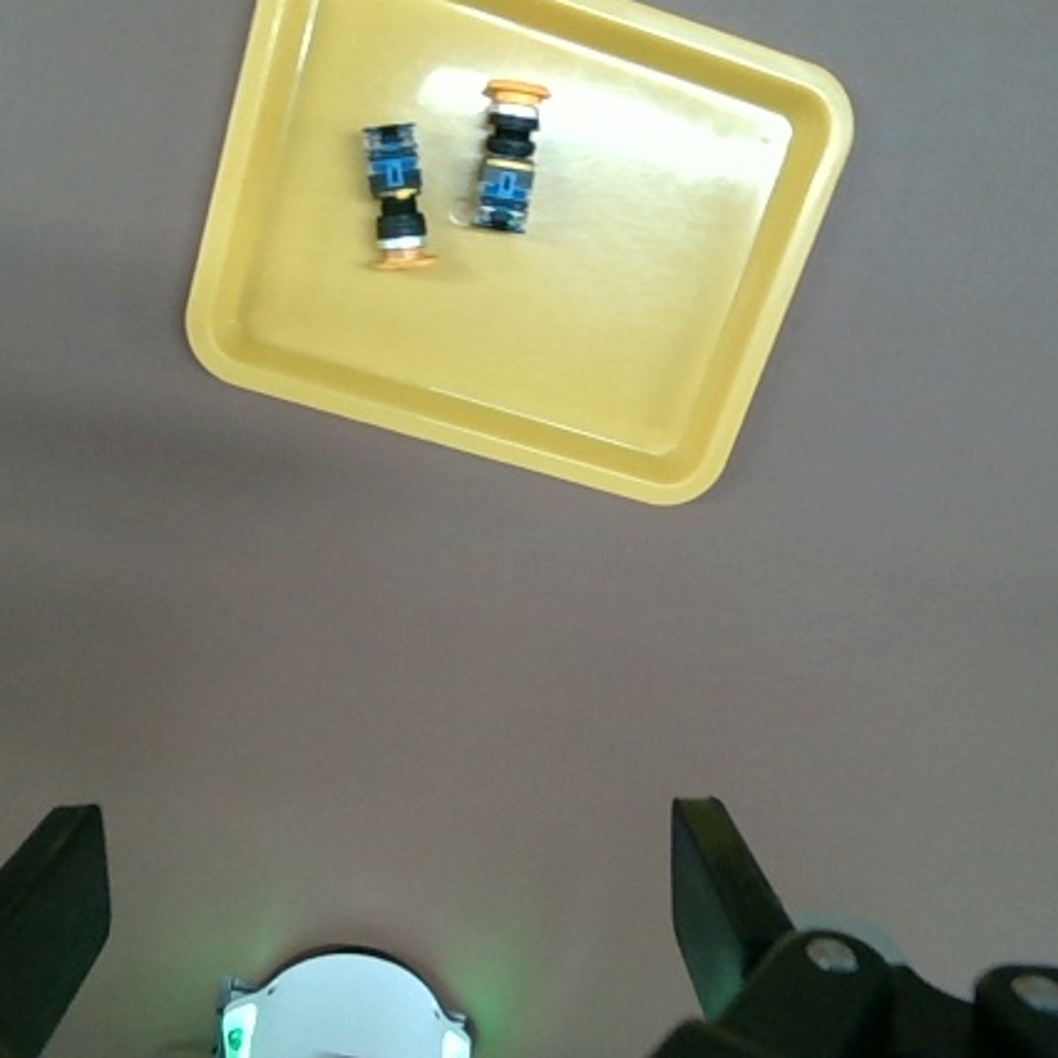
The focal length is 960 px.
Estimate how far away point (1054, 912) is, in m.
0.707
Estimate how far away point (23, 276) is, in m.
0.571
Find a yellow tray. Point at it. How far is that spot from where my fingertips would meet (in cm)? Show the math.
Where the fingertips would meet: pixel (389, 815), depth ~ 16.4 cm
Yellow tray: pixel (587, 348), depth ~ 58.9 cm
Forward = object depth - fingertip depth = 58.9 - 16.4 = 42.5 cm
Right of the fingertips ~ 9.3 cm
Down from the fingertips ~ -13.1 cm
Straight-line distance = sqrt(forward**2 + right**2 + down**2) = sqrt(42.5**2 + 9.3**2 + (-13.1)**2) = 45.4 cm
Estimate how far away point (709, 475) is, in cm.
58.5
